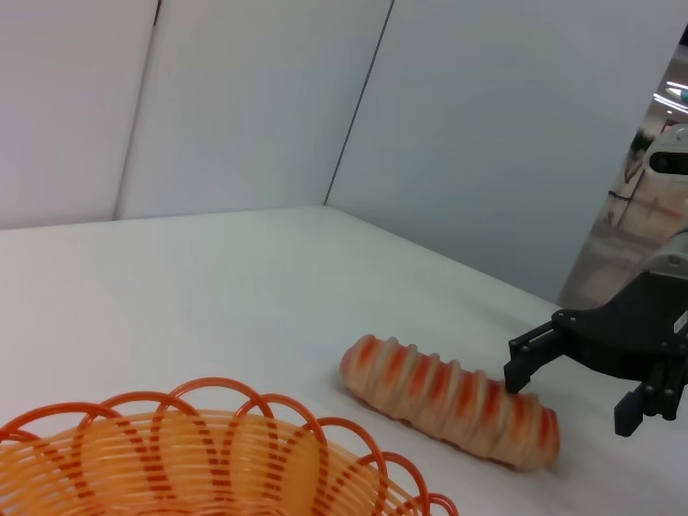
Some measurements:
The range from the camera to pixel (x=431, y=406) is 42 cm.
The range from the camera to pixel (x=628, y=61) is 86 cm.
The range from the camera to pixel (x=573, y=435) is 52 cm.
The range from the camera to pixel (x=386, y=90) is 94 cm.
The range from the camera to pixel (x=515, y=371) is 44 cm.
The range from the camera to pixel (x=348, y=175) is 98 cm.
